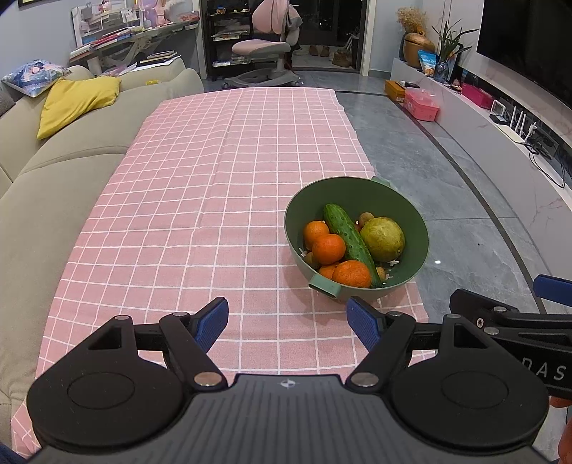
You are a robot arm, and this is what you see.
distance from camera to point <501, 208>? Use cm. No need to be exact. Leave out the unit. -> 107
Is point <196, 67> more distant from the camera than 400cm? (Y/N) -> N
Is point <346, 221> farther from the camera than point <316, 20>? (Y/N) -> N
